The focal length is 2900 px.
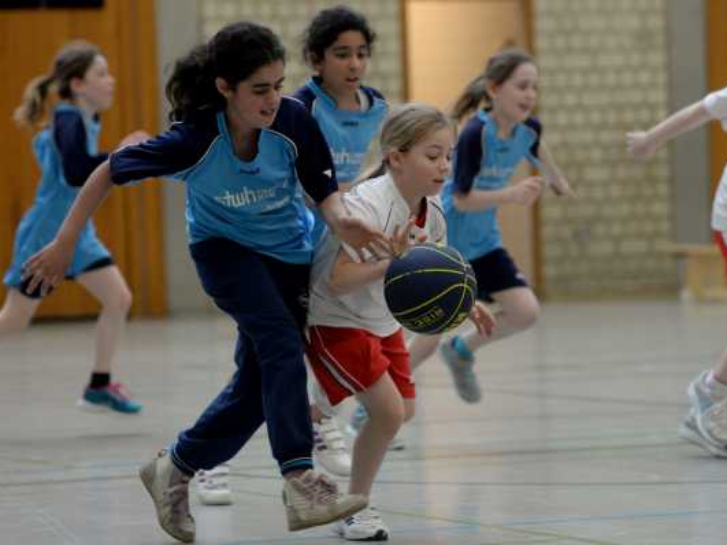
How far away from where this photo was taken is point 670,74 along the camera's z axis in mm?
26503

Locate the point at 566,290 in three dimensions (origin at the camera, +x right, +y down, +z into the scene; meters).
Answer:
(1.86, 0.17, 26.57)

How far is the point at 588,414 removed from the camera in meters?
12.4

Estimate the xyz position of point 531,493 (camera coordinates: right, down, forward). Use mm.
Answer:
(516, 678, 8896)

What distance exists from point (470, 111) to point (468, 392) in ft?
3.95

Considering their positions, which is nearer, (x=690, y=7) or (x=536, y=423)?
(x=536, y=423)

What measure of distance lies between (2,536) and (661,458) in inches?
117

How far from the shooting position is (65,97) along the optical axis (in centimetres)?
1301

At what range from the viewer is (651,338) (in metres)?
18.8

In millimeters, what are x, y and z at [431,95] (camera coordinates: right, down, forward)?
(658, -1705, 27900)

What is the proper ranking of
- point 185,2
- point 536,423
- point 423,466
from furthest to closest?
1. point 185,2
2. point 536,423
3. point 423,466

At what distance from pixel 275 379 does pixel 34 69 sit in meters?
16.2

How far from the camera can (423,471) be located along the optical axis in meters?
9.87

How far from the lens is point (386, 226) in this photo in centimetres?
786

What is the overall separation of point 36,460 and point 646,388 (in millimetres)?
4220

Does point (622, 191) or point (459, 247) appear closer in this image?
point (459, 247)

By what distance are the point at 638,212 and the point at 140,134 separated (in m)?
18.2

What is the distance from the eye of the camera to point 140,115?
24.1 meters

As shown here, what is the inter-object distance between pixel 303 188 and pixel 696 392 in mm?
3105

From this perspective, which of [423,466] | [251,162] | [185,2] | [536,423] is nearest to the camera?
[251,162]

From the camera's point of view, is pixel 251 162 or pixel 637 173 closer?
pixel 251 162

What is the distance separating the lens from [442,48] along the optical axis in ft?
91.9

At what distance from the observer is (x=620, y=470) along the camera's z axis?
964 cm
